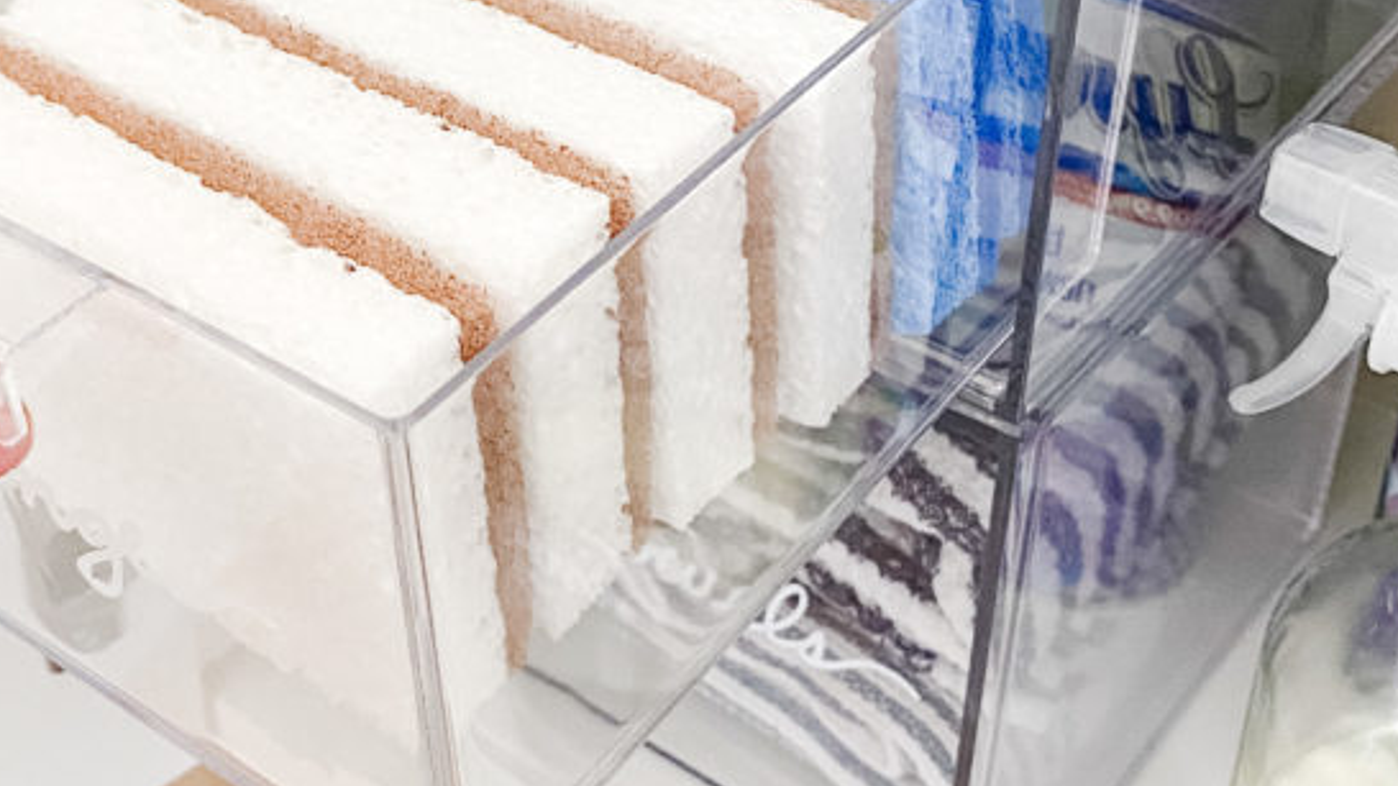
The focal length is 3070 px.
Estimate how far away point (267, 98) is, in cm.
46.8
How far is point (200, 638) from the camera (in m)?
0.479
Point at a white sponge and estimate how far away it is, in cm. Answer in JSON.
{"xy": [213, 408], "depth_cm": 42.4}
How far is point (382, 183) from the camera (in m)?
0.448
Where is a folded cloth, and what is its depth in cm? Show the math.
Location: (1086, 559)
Edge pixels: (802, 766), (1304, 280)
Apparent size = sqrt((1304 - 802)^2 + (766 - 280)^2) = 699 px
Real size: about 13.8 cm
Depth = focal length * real size / apparent size = 3070 * 13.8 / 699 = 60.6 cm
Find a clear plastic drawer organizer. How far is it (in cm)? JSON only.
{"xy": [971, 357], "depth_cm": 51.3}
